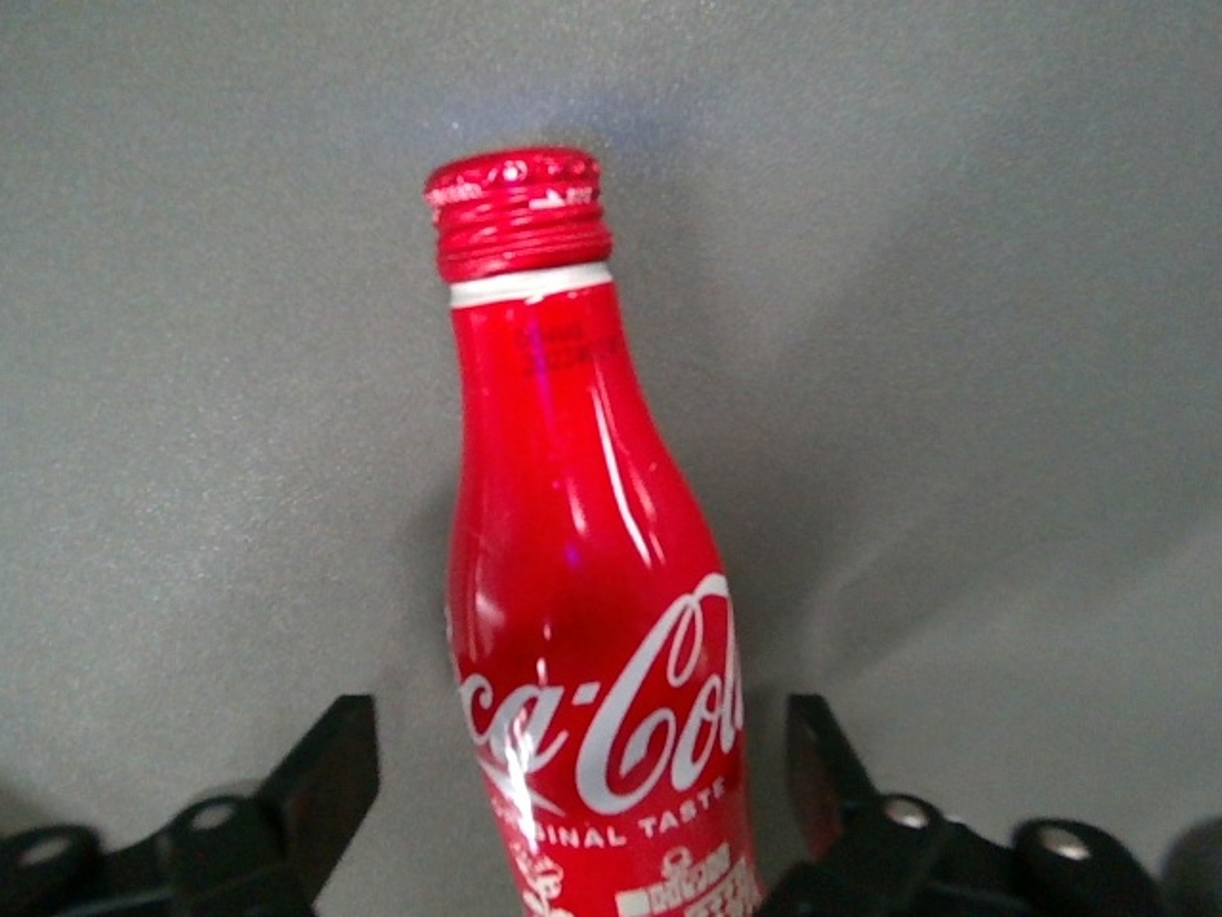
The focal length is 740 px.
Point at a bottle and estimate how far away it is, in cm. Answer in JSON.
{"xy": [573, 574], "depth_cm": 11.7}
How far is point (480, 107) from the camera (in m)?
0.14
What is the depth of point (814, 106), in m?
0.14
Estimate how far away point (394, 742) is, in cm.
16.7
